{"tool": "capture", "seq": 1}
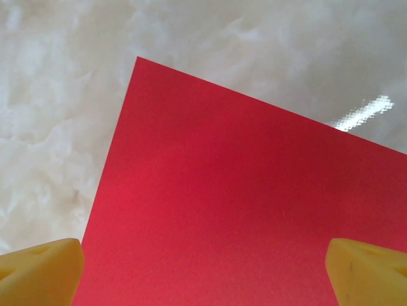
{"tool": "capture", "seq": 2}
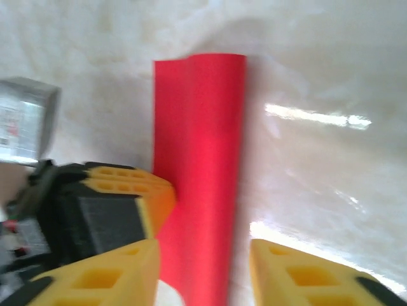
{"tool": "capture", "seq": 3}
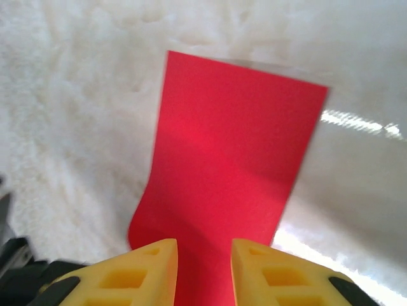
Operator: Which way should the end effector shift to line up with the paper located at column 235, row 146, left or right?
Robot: Confirmed: right.
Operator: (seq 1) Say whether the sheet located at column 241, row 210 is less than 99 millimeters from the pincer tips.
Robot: Yes.
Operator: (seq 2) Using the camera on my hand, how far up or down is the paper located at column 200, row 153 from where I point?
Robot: Should be 11 millimeters up.
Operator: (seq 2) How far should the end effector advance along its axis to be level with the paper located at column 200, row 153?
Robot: Roughly 60 millimeters.
